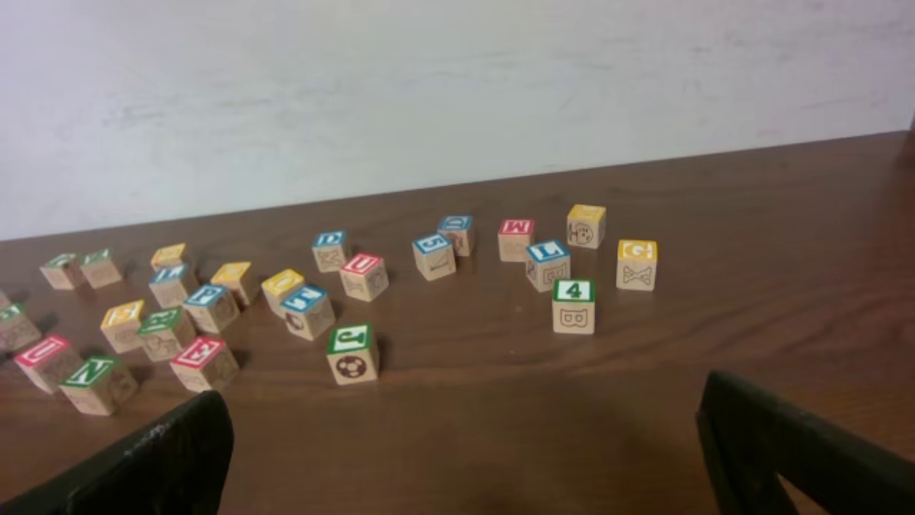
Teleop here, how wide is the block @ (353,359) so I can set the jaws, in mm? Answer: 35 mm
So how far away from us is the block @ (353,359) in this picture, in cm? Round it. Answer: 33 cm
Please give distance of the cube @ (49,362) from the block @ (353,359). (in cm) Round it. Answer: 25 cm
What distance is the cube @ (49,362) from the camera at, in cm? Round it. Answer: 36 cm
